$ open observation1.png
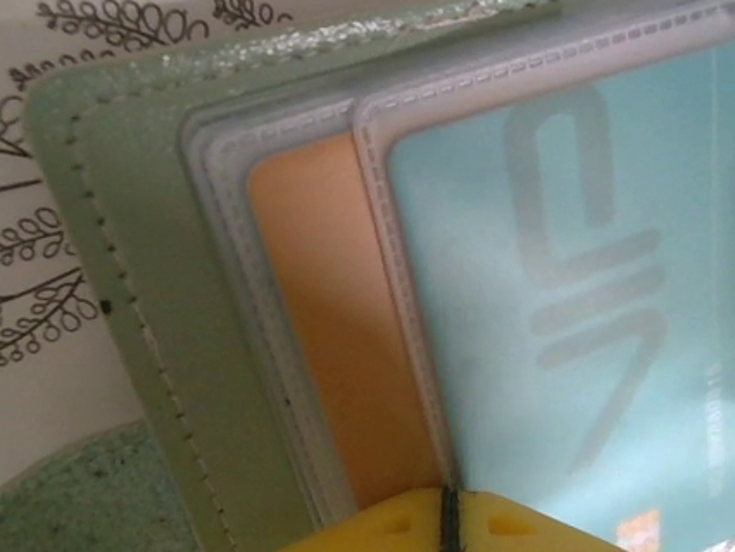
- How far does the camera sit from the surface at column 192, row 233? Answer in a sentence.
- Looking through the camera, the surface at column 192, row 233 is about 71mm away.
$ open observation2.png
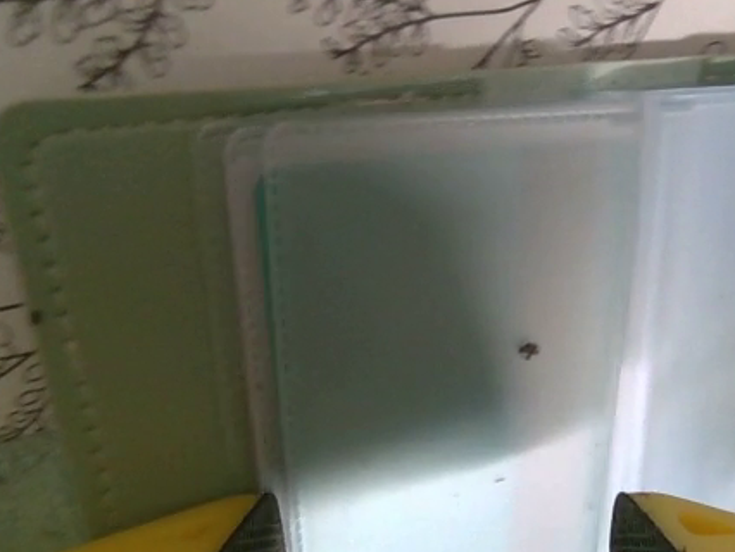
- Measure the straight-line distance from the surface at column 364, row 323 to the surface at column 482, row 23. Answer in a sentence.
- The 3D distance between the surface at column 364, row 323 and the surface at column 482, row 23 comes to 45mm.
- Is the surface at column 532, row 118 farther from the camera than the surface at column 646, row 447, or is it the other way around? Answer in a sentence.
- Seen from the camera, of the surface at column 532, row 118 and the surface at column 646, row 447 the further one is the surface at column 646, row 447.
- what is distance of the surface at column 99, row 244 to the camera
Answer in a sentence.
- The surface at column 99, row 244 lies at roughly 82mm from the camera.
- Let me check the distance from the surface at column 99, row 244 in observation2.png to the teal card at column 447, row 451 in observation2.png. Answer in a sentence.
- The straight-line distance between the surface at column 99, row 244 in observation2.png and the teal card at column 447, row 451 in observation2.png is 58mm.
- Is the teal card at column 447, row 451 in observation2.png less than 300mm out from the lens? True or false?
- true
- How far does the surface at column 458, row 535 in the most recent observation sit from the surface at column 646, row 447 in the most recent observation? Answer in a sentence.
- A string stretched from the surface at column 646, row 447 in the most recent observation to the surface at column 458, row 535 in the most recent observation would measure 41mm.
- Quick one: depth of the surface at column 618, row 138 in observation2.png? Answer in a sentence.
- The surface at column 618, row 138 in observation2.png lies at roughly 99mm from the camera.
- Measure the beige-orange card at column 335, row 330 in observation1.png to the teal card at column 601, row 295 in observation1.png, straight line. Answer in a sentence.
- From the beige-orange card at column 335, row 330 in observation1.png to the teal card at column 601, row 295 in observation1.png it is 35mm.
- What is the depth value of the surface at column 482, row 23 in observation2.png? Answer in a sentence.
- The distance between the camera and the surface at column 482, row 23 in observation2.png comes out to 92mm.
